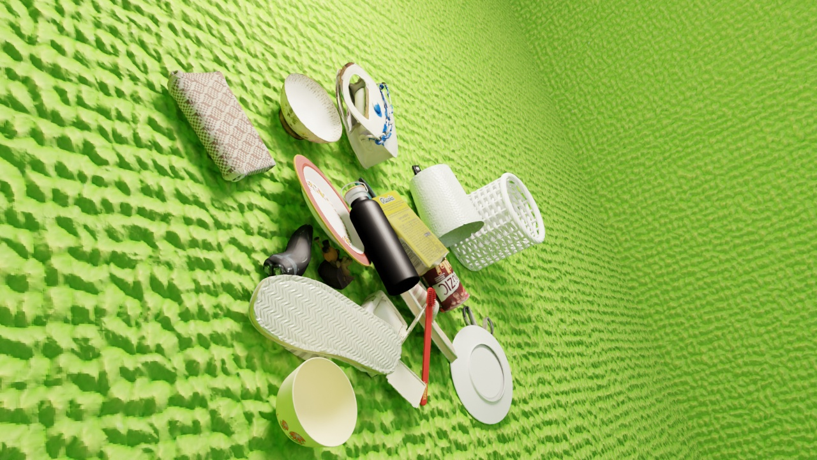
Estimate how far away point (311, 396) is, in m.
0.754
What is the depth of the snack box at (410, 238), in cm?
115.8
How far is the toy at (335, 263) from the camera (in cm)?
97.8
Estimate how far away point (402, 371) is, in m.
0.965
